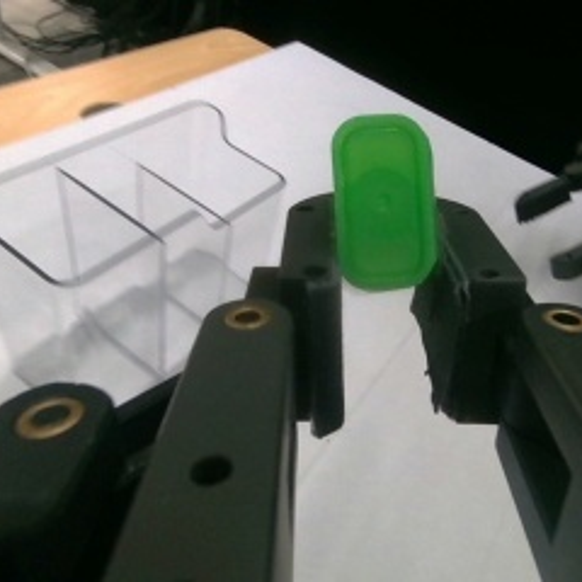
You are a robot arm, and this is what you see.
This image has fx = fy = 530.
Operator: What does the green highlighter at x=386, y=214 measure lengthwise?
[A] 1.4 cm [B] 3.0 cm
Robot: B
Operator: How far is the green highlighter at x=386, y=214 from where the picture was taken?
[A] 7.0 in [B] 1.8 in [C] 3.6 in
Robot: C
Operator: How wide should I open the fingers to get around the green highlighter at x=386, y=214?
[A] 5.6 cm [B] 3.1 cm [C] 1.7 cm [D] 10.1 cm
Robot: C
